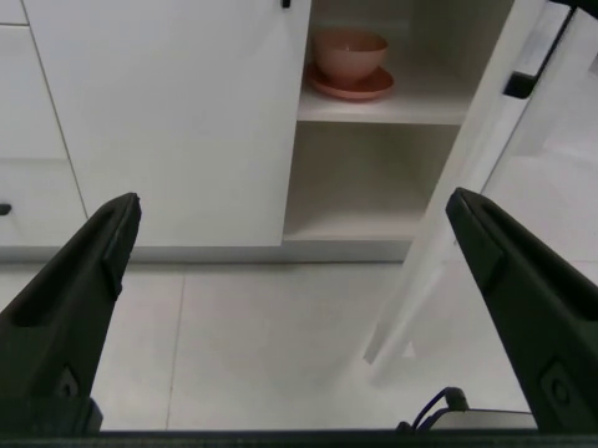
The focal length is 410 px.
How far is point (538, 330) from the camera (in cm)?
8.7
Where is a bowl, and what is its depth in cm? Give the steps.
Pixel: (348, 62)
Endpoints: (314, 57), (383, 57)
Size in the image = 383 - 314 = 69 px
Physical size ~ 12.3 cm
Distance = focal length * physical size / size in the image = 410 * 12.3 / 69 = 73.1 cm
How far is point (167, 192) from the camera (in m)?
0.752
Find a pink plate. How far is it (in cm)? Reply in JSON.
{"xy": [370, 87], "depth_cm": 75.0}
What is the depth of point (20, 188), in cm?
73.0
